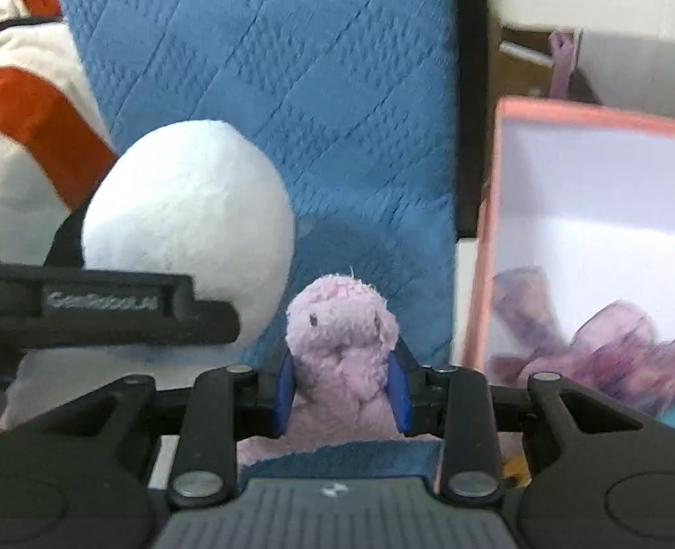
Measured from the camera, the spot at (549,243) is 14.4 inches away.
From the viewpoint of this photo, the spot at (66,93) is 17.3 inches away.
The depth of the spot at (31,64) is 16.3 inches.
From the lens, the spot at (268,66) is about 14.1 inches away.
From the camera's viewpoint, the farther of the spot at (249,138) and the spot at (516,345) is the spot at (249,138).
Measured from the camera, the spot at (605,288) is 13.1 inches away.
